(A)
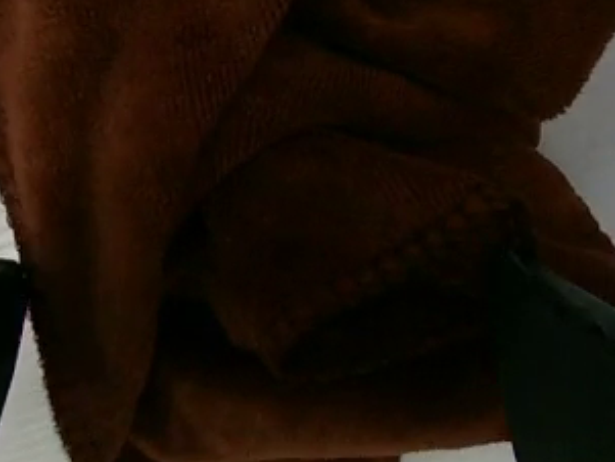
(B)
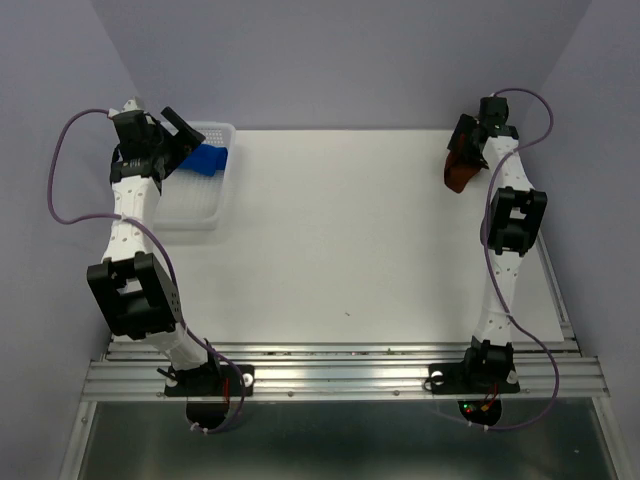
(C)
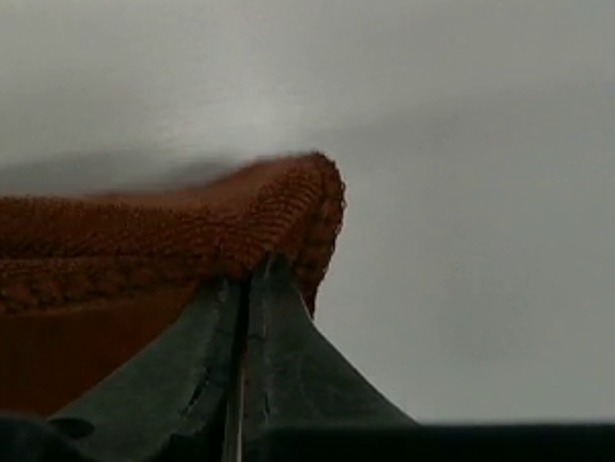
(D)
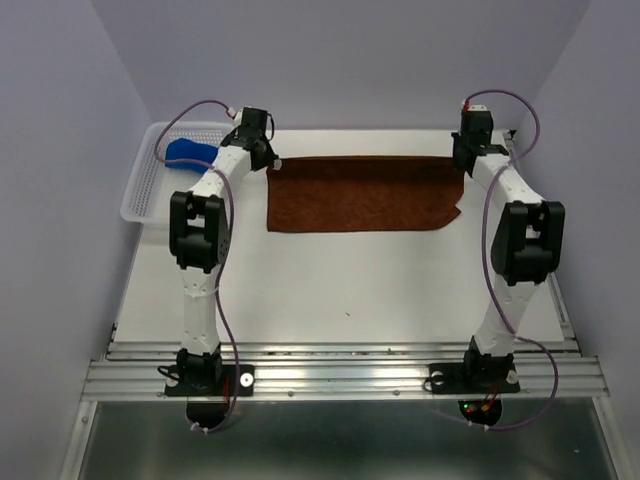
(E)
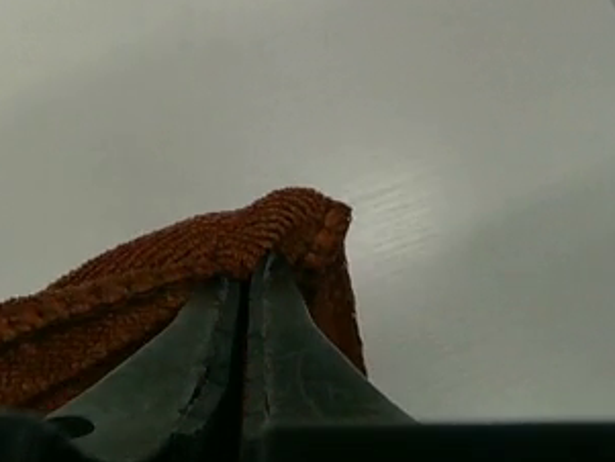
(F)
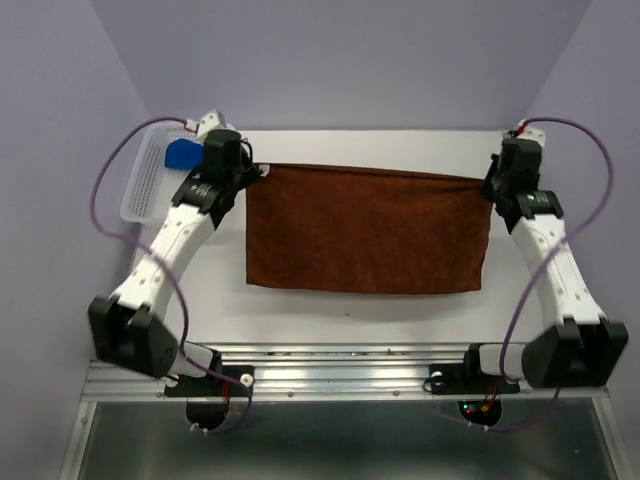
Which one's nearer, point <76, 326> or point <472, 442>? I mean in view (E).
Point <472, 442>
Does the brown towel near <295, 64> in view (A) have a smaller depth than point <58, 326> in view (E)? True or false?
True
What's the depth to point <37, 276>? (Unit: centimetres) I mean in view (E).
Roughly 39.0 cm
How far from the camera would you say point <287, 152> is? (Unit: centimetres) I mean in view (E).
Roughly 39.4 cm
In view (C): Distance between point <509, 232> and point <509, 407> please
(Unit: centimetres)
Roughly 6.1 cm
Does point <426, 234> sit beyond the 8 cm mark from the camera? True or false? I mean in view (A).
True
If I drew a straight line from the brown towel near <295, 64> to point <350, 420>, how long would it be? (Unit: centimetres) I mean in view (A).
Roughly 6.3 cm
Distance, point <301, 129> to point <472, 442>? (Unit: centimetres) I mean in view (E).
Roughly 36.6 cm
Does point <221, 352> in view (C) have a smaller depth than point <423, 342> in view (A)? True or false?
True
